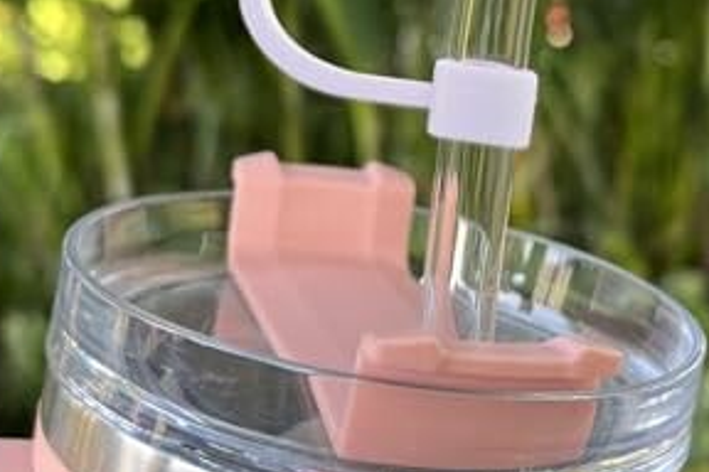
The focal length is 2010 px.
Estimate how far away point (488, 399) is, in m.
0.293
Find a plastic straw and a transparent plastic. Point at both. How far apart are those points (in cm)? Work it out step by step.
Plastic straw: pixel (468, 163), depth: about 31.9 cm
Transparent plastic: pixel (272, 401), depth: about 30.2 cm
Difference across the image: about 4.7 cm
Depth difference = 31.9 - 30.2 = 1.7 cm
Distance = sqrt(difference across the image^2 + depth difference^2) = sqrt(4.7^2 + 1.7^2) = 5.0 cm
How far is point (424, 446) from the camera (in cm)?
29.4
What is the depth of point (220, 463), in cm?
29.9
